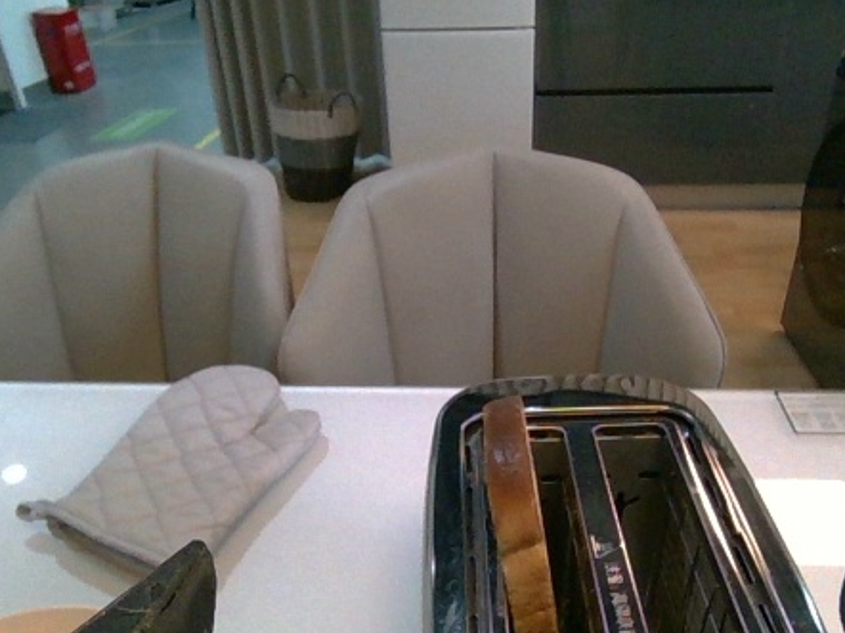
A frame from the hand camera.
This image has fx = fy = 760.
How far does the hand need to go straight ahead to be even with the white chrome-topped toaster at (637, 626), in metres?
About 0.131 metres along the axis.
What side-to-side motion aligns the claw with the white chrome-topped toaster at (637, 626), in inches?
Looks like 2.2 inches right.
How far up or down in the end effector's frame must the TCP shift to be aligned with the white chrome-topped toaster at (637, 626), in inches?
Shift 5.8 inches down.
